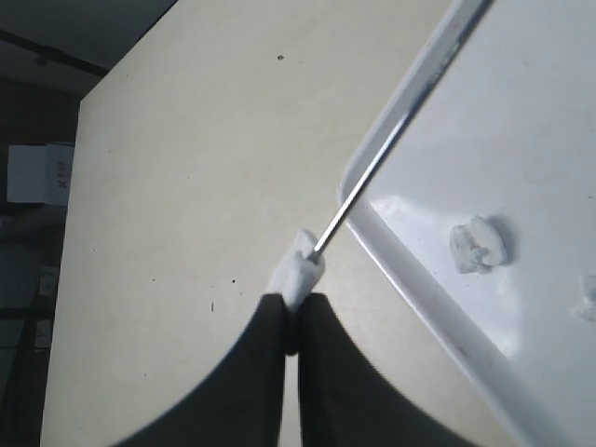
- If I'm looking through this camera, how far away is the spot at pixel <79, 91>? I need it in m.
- 1.792 m
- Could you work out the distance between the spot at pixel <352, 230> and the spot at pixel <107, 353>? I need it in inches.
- 18.7 in
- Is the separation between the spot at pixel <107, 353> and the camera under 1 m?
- yes
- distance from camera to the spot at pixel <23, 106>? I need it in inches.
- 66.6 in
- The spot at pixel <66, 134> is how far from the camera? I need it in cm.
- 173.6 cm
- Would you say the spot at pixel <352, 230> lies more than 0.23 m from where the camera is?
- yes
